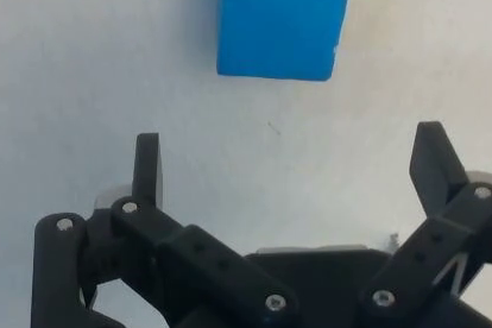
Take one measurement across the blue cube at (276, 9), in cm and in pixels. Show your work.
Actual size ≈ 4.8 cm
Endpoints: (220, 7), (344, 13)
Size in the image = √((344 - 220)² + (13 - 7)²) = 124 px
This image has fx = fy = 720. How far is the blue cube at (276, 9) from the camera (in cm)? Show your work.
Depth = focal length · actual size / size in the image = 720 · 4.8 / 124 = 27.9 cm
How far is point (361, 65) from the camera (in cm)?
35.9
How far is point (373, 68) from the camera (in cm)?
35.9
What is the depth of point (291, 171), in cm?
40.9
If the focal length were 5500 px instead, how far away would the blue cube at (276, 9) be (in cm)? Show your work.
Depth = focal length · actual size / size in the image = 5500 · 4.8 / 124 = 212.9 cm
